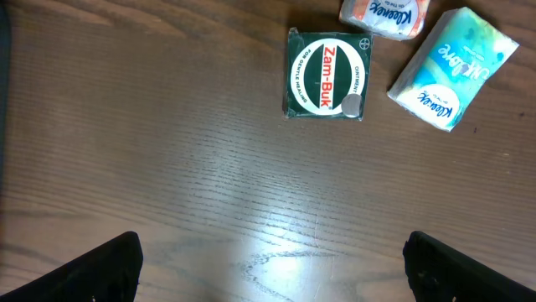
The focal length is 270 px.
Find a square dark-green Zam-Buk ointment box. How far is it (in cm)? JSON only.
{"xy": [328, 70], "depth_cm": 20.1}
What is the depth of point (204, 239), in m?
0.272
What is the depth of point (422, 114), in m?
0.204
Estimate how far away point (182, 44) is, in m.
0.221
